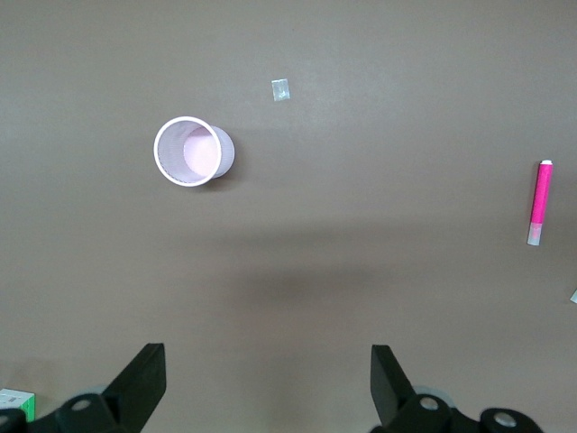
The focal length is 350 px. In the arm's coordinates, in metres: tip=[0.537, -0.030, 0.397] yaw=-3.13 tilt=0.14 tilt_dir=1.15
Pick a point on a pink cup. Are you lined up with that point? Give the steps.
Pink cup: at (191, 152)
Going straight down, the gripper lands at: (299, 206)
Error right in the picture ≈ -0.165 m
Error up in the picture ≈ 0.088 m
Picture right, in the arm's axes = (cos(yaw), sin(yaw)) = (cos(-3.13), sin(-3.13)) = (-1.000, -0.012)
Picture up, in the arm's axes = (-sin(yaw), cos(yaw)) = (0.012, -1.000)
Move = error right · picture right + error up · picture up = -0.165 · (-1.000, -0.012) + 0.088 · (0.012, -1.000) = (0.166, -0.086) m
Goal = tip + move = (0.537, -0.030) + (0.166, -0.086) = (0.703, -0.116) m
Distance to move = √(0.166² + (-0.086)²) = 0.187 m
Lined up (within 0.02 m)? 0.187 ≥ 0.02, so no
